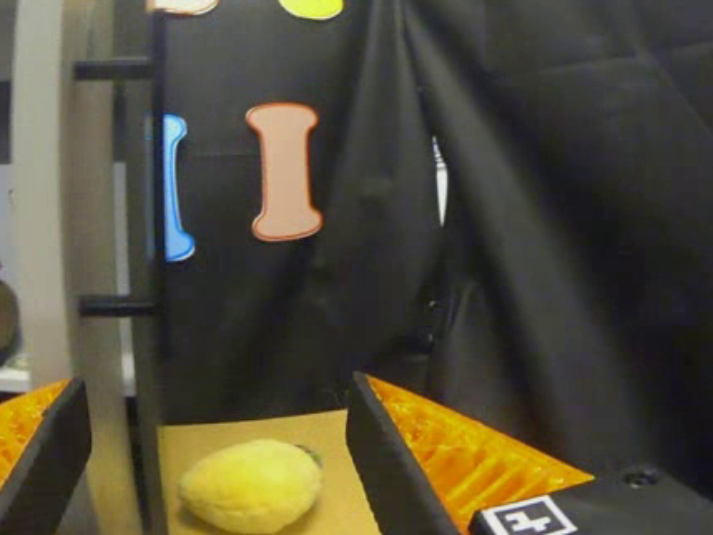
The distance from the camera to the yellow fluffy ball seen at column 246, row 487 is 56.2 cm.
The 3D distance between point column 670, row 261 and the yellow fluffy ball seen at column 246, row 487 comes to 68.1 cm.
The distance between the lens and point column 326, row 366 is 118.2 cm.
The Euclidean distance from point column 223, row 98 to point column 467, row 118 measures 50.7 cm.
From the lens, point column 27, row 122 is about 13.2 cm away.
